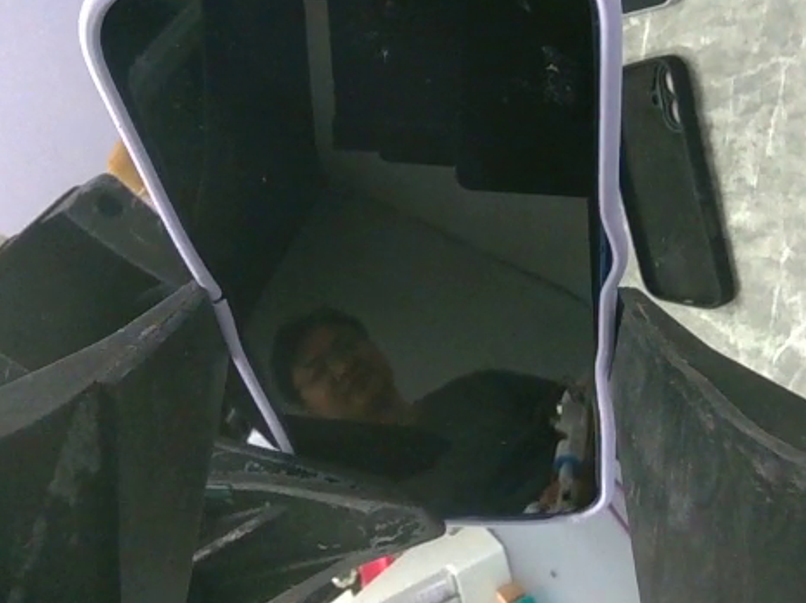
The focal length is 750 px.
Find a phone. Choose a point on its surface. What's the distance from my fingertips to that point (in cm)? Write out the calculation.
Where the fingertips would meet: at (423, 293), depth ≈ 14.9 cm
Phone: at (670, 197), depth ≈ 46.0 cm
Forward = object depth − fingertip depth = 46.0 − 14.9 = 31.1 cm
Right of the fingertips ≈ 13.9 cm
Down from the fingertips ≈ -1.9 cm
Total distance = √(forward² + right² + down²) = √(31.1² + 13.9² + (-1.9)²) = 34.1 cm
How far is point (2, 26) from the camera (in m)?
0.66
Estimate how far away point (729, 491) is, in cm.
8.1
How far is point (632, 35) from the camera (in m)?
0.46
